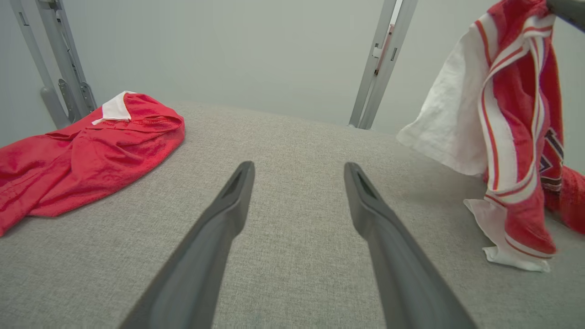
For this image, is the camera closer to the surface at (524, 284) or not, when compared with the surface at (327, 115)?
yes
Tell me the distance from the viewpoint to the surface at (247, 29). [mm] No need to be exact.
657
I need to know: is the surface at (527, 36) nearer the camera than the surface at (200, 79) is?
yes
